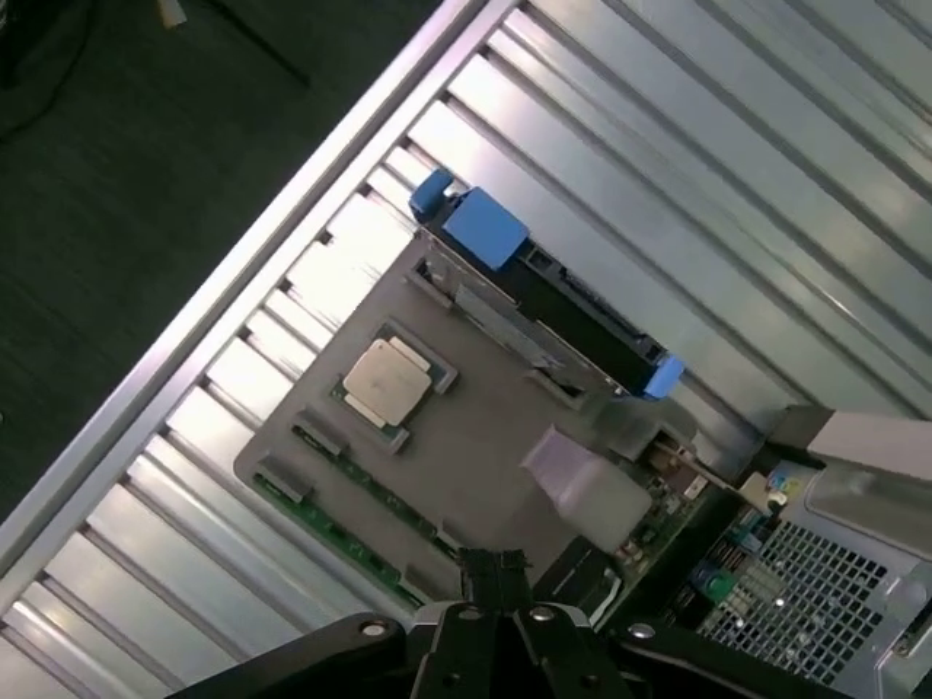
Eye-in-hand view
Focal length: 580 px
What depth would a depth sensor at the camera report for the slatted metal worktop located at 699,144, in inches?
~14.8 inches
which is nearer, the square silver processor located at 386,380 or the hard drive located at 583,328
The hard drive
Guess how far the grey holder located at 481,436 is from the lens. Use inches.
~14.1 inches
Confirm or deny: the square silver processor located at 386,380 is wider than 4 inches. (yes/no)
No
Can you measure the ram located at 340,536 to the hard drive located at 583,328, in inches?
~8.2 inches
